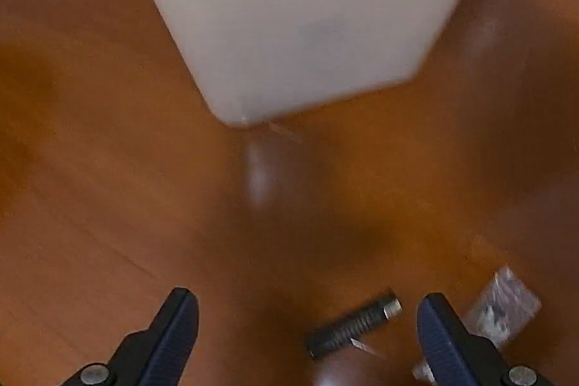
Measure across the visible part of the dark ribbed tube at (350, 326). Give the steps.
Real size: about 8.4 cm
Edge pixels: (308, 350), (398, 301)
Apparent size = sqrt((398 - 308)^2 + (350 - 301)^2) = 102 px
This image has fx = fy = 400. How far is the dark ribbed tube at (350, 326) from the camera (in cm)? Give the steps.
Distance = focal length * real size / apparent size = 400 * 8.4 / 102 = 32.9 cm
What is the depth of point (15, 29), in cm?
39.7
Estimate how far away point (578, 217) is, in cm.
33.5
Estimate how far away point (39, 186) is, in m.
0.341
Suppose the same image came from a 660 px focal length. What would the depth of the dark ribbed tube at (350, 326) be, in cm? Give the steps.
Distance = focal length * real size / apparent size = 660 * 8.4 / 102 = 54.4 cm
